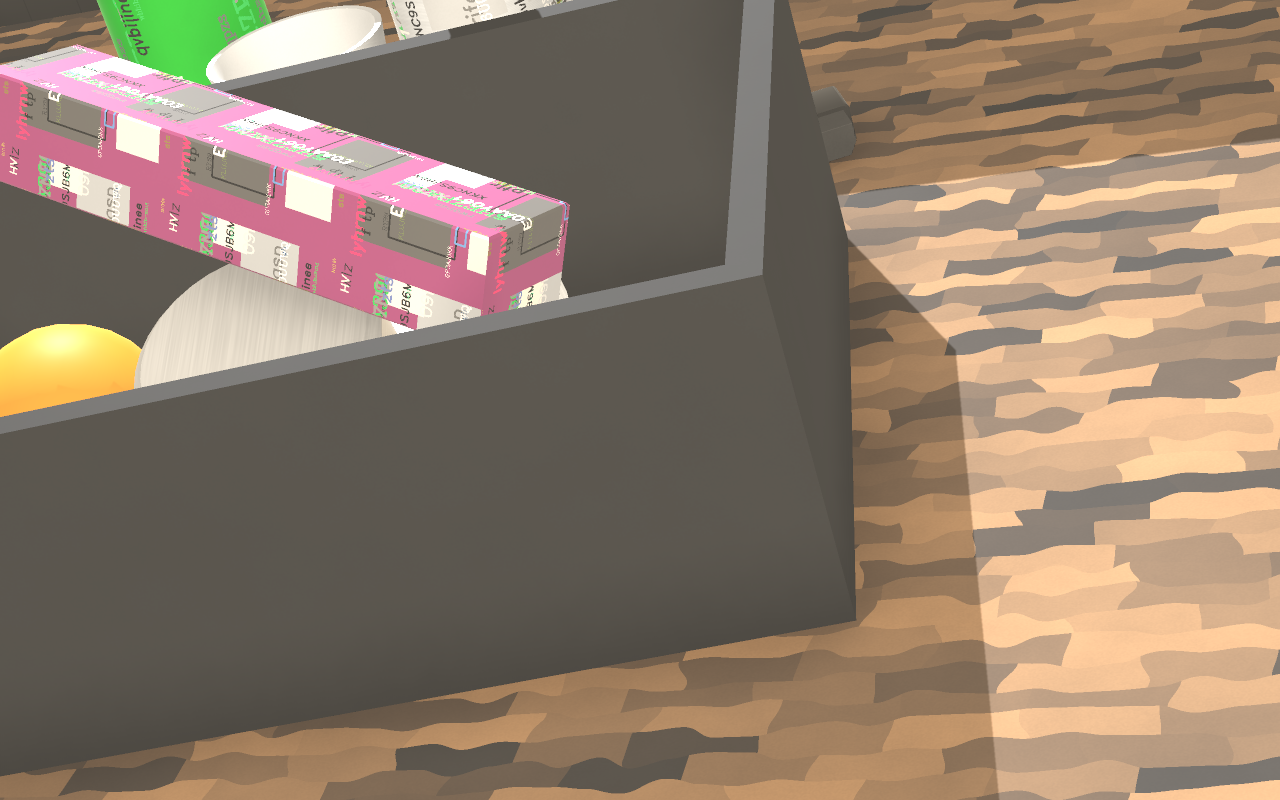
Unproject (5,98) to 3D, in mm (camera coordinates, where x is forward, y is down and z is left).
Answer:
(837, -100, 211)

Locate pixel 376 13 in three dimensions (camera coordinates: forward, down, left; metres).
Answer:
(1.107, -0.170, 0.116)

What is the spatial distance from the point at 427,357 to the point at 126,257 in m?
0.310

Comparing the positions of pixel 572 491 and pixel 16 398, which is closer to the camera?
pixel 572 491

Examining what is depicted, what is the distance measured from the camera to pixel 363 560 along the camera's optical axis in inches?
29.86

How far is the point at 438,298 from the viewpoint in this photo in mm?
769

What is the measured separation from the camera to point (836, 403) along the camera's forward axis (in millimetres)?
824

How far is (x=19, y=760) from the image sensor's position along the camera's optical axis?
0.805m

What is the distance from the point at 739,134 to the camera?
791 millimetres

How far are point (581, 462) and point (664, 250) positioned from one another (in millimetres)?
255

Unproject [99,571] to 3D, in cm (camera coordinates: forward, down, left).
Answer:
(76.6, 5.2, 16.5)

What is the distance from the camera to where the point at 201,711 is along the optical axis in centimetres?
79.1

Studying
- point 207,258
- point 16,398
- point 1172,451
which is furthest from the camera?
point 207,258

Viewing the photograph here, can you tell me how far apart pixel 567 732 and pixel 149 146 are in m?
0.235

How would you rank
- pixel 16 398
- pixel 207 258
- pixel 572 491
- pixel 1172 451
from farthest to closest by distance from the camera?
pixel 207 258, pixel 16 398, pixel 1172 451, pixel 572 491

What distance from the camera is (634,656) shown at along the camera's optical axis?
0.770 meters

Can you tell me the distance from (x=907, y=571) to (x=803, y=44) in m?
0.452

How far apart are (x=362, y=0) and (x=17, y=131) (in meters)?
0.578

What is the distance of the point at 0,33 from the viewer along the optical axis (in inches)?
60.18

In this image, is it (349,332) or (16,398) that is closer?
(349,332)

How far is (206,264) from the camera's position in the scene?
0.994m

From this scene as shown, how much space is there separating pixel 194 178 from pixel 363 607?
5.94 inches
